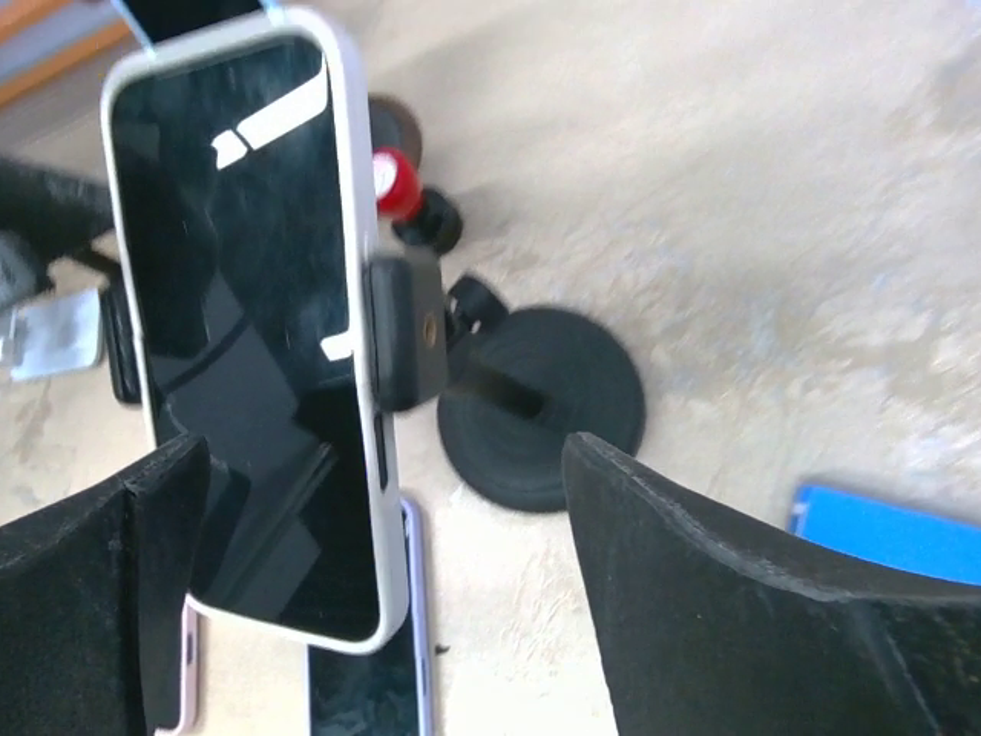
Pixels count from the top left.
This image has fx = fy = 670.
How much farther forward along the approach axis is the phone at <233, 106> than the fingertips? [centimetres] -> About 6.2 cm.
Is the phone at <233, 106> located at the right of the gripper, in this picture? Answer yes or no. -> No.
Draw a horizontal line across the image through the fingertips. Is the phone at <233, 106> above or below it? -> Above.
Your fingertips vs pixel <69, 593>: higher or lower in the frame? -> Higher.
